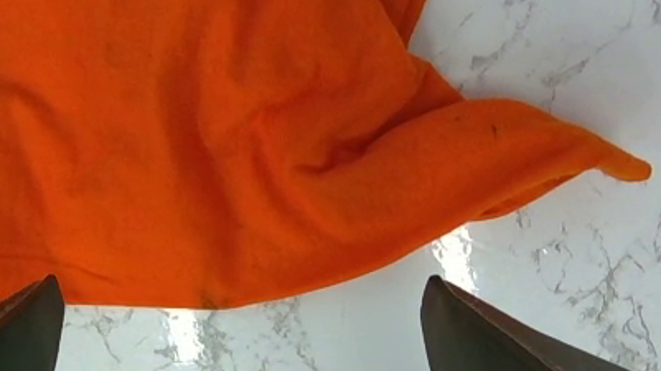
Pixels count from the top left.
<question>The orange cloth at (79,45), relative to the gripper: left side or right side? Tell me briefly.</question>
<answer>Left, judging by the image.</answer>
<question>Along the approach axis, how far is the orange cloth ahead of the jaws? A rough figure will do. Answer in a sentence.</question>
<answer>The orange cloth is 14 centimeters ahead.</answer>
